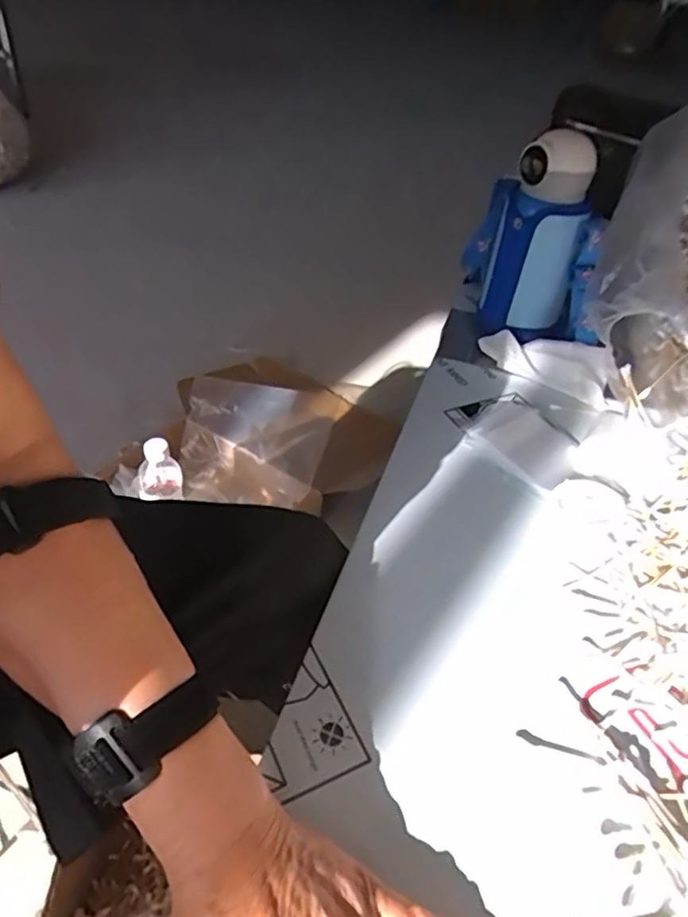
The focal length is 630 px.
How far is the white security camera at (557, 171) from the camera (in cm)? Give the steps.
Edges: (518, 166), (597, 166)
Physical size ~ 8.0 cm
Size in the image = 597 - 518 = 79 px
Depth = focal length * physical size / size in the image = 630 * 8.0 / 79 = 63.8 cm
